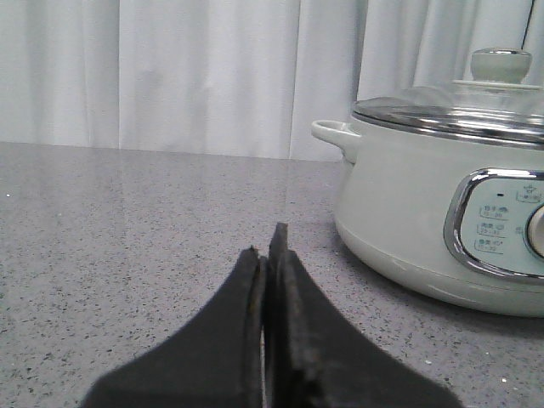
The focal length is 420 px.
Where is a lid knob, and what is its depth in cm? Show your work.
Location: (501, 65)
Edge pixels: (499, 82), (501, 48)
Apparent size = √((501 - 499)² + (82 - 48)²) = 34 px
True size ≈ 2.7 cm
Distance from the camera = focal length · true size / apparent size = 420 · 2.7 / 34 = 33.4 cm
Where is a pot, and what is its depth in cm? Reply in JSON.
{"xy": [443, 213], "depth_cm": 29.2}
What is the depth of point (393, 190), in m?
0.32
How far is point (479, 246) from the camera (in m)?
0.28
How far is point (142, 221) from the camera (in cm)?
45.9
